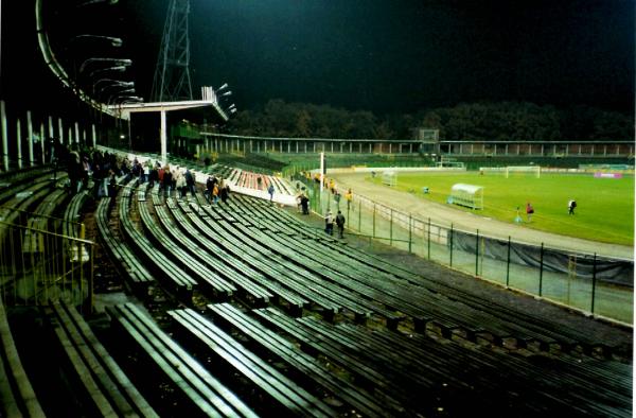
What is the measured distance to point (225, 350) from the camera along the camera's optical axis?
24.3ft

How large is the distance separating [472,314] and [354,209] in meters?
25.4

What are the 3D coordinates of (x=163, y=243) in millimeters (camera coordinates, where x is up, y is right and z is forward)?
(-994, -4449, 15461)

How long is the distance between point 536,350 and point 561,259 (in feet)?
28.6

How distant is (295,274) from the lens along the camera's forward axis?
14.7 m

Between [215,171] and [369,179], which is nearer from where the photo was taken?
[215,171]

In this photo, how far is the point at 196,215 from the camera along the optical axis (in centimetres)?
2211

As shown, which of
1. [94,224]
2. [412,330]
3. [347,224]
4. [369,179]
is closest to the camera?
[412,330]

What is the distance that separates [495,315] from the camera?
13.0 meters

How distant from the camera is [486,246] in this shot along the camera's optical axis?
22.4 metres

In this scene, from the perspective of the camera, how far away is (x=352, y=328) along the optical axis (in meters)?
9.92

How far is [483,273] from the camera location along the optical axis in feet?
65.8

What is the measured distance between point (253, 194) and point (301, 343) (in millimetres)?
26654

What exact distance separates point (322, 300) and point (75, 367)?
6.83 m

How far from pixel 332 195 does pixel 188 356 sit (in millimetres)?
39061

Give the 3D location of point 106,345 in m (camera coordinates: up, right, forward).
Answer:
(-1.88, -2.91, 7.38)

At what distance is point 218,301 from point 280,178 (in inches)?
1551

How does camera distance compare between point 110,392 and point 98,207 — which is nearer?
point 110,392

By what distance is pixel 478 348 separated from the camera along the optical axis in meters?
10.5

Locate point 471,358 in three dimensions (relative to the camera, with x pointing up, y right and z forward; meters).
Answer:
(-2.60, 2.68, 9.38)

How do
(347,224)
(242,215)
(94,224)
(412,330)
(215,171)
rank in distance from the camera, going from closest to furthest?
(412,330)
(94,224)
(242,215)
(347,224)
(215,171)

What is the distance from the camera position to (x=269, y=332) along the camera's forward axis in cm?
865

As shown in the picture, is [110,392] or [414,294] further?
[414,294]
